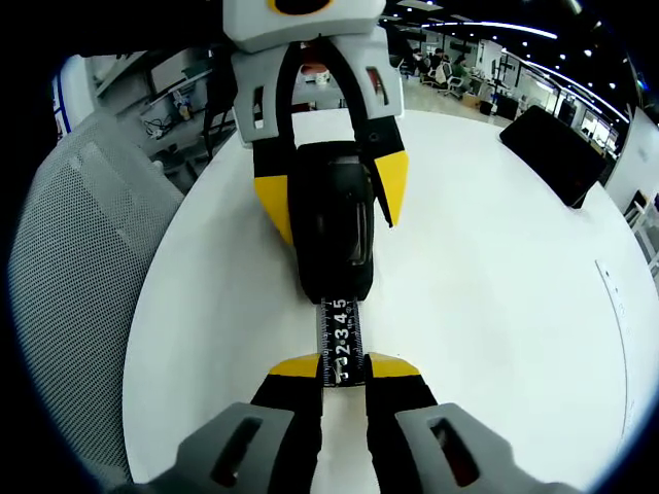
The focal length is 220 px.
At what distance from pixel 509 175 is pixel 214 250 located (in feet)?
1.323

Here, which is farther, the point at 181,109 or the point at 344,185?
the point at 181,109

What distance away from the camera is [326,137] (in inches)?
12.10

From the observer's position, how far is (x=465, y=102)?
2914 mm

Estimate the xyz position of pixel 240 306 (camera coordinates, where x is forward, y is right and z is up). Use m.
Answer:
(0.148, -0.072, -0.040)

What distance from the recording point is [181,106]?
2.560ft

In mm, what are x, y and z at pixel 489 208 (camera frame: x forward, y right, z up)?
(199, 171, 50)

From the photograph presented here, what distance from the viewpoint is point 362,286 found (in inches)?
5.04

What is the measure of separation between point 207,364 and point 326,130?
1.186ft

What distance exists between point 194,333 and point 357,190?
155 millimetres

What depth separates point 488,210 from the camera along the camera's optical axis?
0.646 feet

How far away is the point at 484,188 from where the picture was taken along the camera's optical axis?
0.722 ft

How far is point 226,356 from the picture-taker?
0.125 meters

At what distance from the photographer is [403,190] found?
0.122 m

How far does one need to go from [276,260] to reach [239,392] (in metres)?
0.105

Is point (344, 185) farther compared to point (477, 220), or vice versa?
point (477, 220)

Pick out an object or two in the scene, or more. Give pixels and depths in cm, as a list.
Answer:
- tape measure case (335, 220): 10.2 cm
